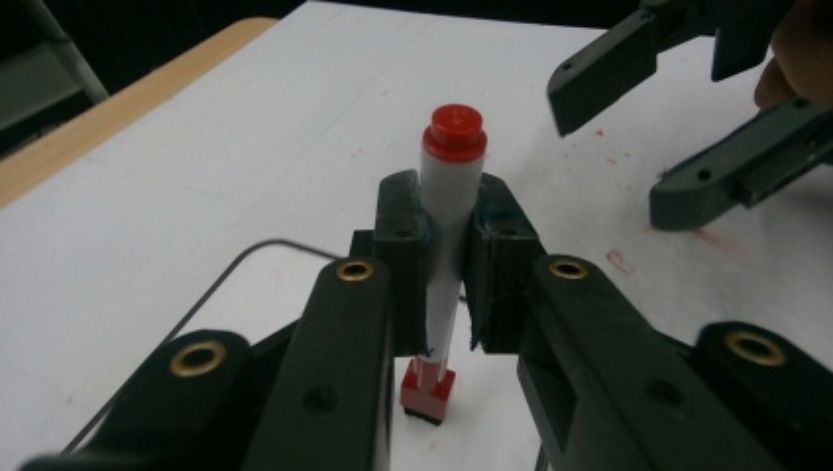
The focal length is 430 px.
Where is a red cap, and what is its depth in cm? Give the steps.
Location: (454, 136)
Endpoints: (425, 133), (484, 133)
Size in pixels = 484 − 425 = 59 px
Real size ≈ 1.2 cm
Depth = focal length × real size / size in pixels = 430 × 1.2 / 59 = 8.7 cm
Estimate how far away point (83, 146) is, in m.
0.323
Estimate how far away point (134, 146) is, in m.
0.295
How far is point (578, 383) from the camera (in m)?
0.059
